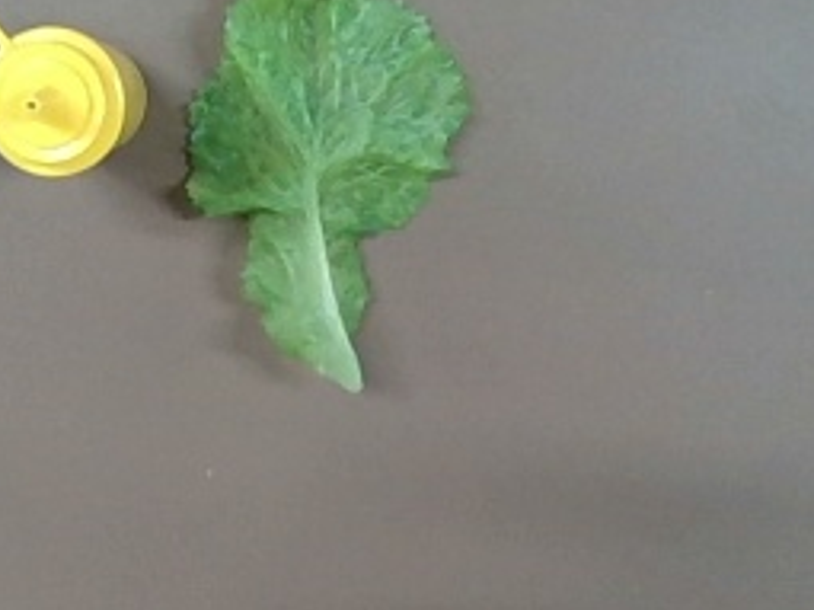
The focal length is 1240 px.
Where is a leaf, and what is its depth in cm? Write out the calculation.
Position in the image: (324, 119)
Edge pixels: (189, 120), (417, 212)
Size in pixels = sqrt((417 - 189)**2 + (212 - 120)**2) = 246 px
True size ~ 10.8 cm
Distance from the camera = focal length * true size / size in pixels = 1240 * 10.8 / 246 = 54.4 cm
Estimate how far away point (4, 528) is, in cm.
58.7
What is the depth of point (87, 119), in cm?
39.4
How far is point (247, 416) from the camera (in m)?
0.575
